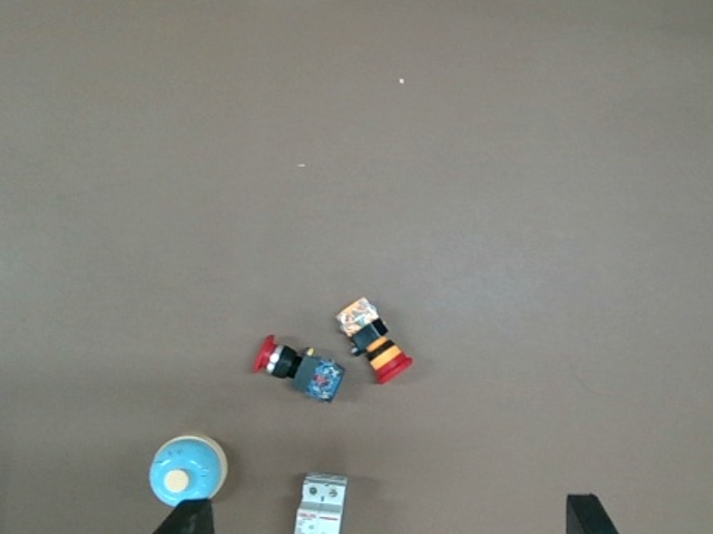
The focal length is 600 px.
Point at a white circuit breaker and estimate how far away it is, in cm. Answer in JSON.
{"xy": [324, 491], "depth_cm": 51.7}
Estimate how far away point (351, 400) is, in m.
0.562
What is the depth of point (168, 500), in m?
0.510
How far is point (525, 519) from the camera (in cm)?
56.8
